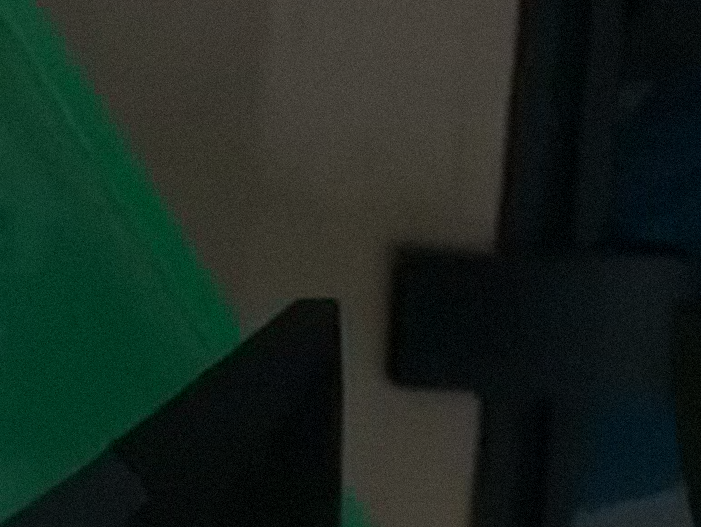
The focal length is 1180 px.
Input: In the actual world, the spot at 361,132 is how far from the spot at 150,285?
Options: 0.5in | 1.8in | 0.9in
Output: 1.8in
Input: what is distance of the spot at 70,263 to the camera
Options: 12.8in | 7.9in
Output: 7.9in
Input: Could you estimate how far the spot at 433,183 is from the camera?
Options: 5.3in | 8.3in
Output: 8.3in
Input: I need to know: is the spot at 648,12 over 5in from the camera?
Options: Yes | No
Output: Yes
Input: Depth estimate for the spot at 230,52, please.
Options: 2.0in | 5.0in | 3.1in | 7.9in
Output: 7.9in
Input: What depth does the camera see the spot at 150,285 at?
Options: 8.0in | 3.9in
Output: 8.0in
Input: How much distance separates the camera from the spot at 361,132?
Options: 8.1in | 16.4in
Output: 8.1in
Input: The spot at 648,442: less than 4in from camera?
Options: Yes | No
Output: No
